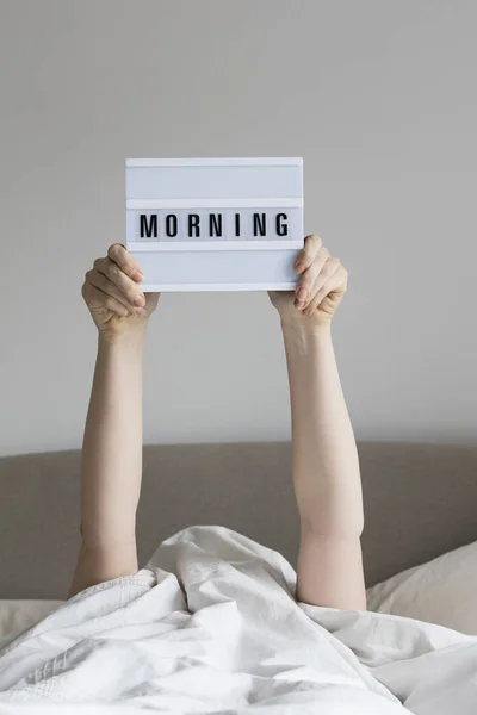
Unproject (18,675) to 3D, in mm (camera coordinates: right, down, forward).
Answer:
(-257, 371, 1095)

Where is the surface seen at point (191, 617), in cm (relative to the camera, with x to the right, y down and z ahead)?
(-6, 34, 122)

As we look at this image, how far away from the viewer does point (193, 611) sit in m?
1.32

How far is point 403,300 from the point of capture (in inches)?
84.7

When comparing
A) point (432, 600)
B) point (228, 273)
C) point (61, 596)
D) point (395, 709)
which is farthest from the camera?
point (61, 596)

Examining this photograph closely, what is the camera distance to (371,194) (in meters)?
2.13

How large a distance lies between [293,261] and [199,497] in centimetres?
86

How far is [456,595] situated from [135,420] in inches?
26.2

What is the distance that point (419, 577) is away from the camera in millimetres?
1776

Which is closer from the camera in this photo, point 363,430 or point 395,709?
point 395,709

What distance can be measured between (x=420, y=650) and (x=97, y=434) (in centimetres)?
56

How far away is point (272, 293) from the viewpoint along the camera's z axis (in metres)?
1.39

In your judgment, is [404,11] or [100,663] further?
[404,11]

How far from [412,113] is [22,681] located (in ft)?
5.07

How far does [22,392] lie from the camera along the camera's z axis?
86.6 inches

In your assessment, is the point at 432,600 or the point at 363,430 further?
the point at 363,430

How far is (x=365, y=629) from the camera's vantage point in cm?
129

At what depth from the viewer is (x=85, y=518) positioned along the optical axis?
1.45 meters

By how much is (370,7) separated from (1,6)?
84 centimetres

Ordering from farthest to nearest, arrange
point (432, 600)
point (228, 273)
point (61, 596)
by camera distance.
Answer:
point (61, 596) → point (432, 600) → point (228, 273)

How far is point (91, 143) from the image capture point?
85.0 inches

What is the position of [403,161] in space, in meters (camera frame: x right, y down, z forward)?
(0.38, -0.45, 2.13)

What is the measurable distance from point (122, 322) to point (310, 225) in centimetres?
85
